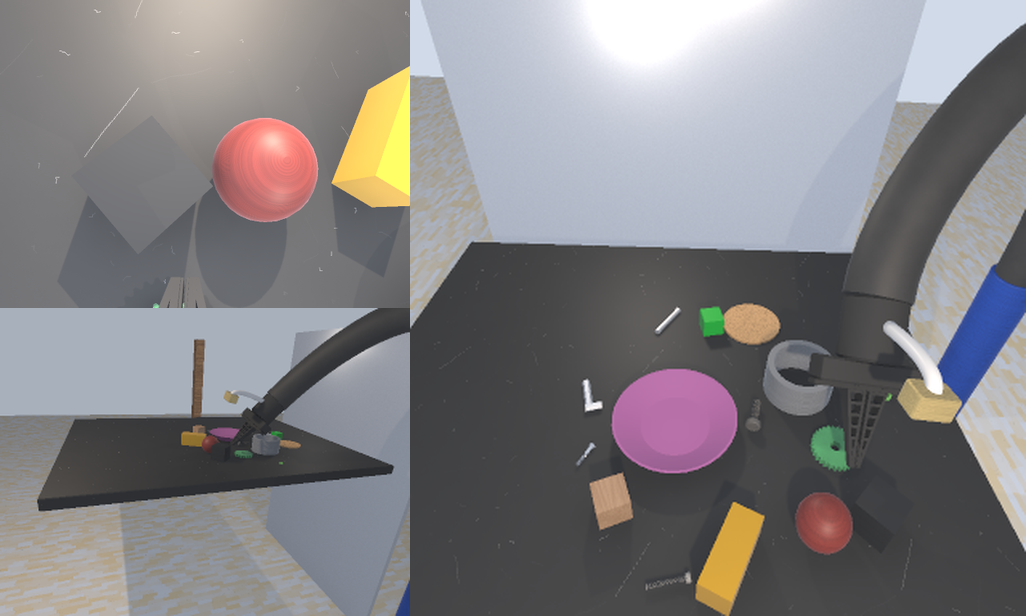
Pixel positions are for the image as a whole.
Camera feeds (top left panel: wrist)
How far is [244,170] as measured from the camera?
5.18 inches

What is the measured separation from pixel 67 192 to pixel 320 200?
0.522 ft

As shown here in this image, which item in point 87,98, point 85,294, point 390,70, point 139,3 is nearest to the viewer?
point 85,294

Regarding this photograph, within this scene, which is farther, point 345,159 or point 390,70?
point 390,70

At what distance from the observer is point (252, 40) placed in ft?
0.68

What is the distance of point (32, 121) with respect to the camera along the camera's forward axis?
166 mm

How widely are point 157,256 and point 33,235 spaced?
6.8 centimetres

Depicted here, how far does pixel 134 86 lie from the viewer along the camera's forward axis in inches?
7.16

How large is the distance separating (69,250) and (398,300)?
0.21 metres

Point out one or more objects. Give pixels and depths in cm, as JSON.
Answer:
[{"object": "block", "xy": [380, 146], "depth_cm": 16.7}, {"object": "ball", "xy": [264, 169], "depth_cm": 12.9}]

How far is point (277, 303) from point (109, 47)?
0.631 feet

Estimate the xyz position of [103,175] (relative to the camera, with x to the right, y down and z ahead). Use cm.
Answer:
(-4.5, 0.9, 12.4)

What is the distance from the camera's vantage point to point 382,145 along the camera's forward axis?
0.543 ft

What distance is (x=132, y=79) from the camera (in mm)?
183

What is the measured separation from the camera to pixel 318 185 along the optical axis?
19.2 cm

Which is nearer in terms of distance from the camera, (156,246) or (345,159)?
(156,246)

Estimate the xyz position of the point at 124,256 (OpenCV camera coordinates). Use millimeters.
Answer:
(-46, 58, 160)

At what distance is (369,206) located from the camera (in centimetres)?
19.7
